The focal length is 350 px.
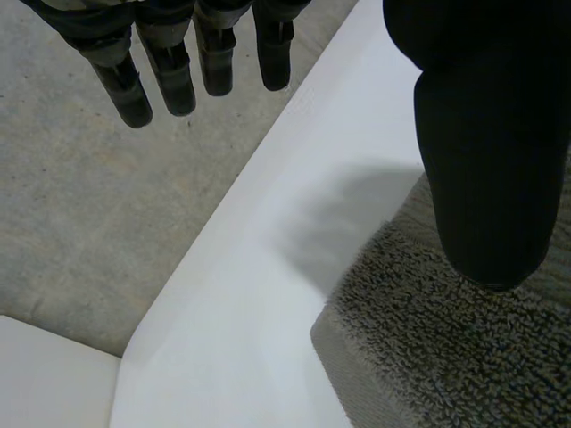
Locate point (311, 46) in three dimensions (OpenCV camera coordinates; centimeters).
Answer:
(3.9, -25.9, 52.9)

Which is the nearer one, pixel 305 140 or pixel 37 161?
pixel 305 140

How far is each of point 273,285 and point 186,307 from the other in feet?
0.592

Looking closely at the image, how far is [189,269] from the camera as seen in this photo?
1.537ft

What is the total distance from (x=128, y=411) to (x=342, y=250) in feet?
1.061

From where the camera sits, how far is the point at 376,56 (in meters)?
0.332

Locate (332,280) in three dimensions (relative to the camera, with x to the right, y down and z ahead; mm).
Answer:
(27, 37, 203)

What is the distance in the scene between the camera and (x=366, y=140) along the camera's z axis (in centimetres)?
26.1

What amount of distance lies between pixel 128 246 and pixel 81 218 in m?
0.072

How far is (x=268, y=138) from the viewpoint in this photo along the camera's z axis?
0.509 meters

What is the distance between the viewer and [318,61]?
0.522m

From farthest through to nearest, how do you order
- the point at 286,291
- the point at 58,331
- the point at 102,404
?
the point at 58,331, the point at 102,404, the point at 286,291

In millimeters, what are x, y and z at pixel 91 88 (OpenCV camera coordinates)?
(-253, -167, 450)

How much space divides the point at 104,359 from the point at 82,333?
0.180ft

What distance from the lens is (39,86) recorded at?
432mm

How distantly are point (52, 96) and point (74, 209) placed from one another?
14.8cm

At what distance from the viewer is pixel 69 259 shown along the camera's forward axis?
1.608ft

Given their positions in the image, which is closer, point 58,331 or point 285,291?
point 285,291

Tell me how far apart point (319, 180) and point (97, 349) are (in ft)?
1.510

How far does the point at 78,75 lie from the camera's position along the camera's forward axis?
442 mm

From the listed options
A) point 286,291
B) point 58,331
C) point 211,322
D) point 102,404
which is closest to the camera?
point 286,291

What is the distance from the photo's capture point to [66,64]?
436 millimetres

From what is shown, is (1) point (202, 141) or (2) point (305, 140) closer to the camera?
(2) point (305, 140)
